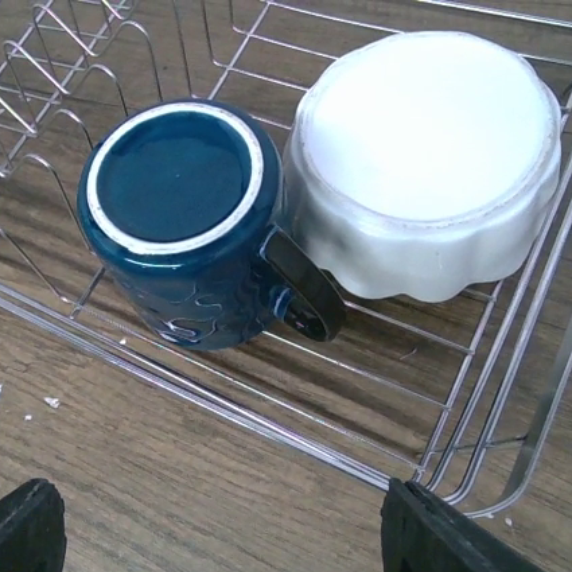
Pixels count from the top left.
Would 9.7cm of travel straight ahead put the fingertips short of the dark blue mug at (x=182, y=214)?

yes

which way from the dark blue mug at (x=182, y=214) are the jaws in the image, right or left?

right

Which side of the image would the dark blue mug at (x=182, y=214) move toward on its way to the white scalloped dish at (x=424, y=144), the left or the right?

right

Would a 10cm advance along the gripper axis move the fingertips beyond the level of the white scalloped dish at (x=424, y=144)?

no

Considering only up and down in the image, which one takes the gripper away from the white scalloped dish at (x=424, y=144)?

down

